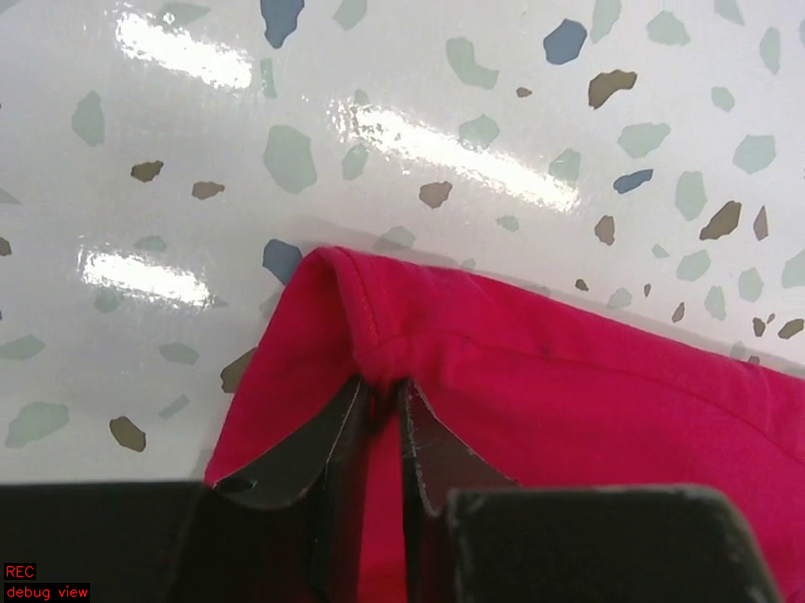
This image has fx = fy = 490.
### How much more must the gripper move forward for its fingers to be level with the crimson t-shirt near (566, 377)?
Close to 0.017 meters.

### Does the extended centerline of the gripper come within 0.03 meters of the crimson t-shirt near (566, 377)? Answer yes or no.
no

